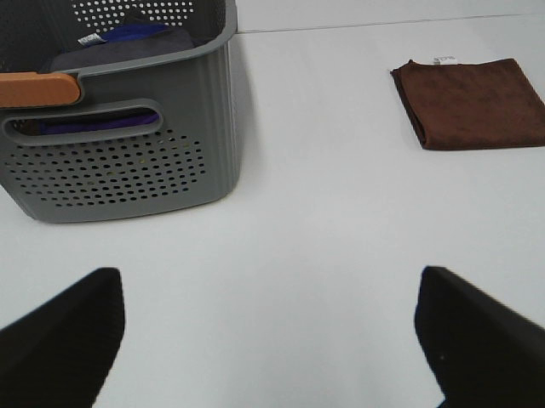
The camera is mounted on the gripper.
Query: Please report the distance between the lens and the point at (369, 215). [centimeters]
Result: 42.8 centimeters
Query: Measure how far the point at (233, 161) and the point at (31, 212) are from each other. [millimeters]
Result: 203 millimeters
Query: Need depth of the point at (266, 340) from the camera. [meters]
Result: 0.352 meters
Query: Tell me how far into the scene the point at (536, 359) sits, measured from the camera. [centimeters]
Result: 7.3 centimeters
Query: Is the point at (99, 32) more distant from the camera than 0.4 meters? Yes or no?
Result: Yes
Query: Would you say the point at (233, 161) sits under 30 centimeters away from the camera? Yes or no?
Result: No
